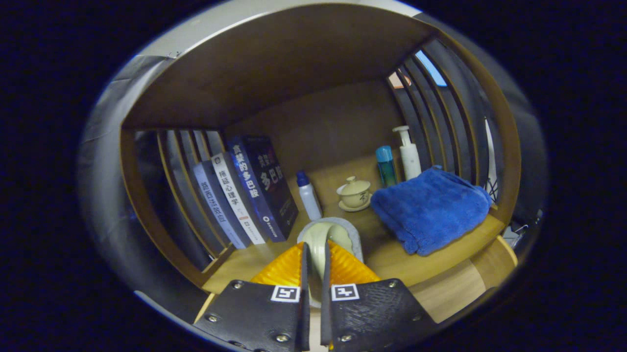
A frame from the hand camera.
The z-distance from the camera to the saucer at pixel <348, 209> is 37.1 cm.
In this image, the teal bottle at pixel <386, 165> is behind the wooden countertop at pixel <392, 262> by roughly 16.9 cm.
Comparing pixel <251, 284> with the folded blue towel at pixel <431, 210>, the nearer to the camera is pixel <251, 284>.
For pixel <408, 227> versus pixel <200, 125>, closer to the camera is pixel <408, 227>.
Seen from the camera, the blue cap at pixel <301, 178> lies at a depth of 36.7 cm.
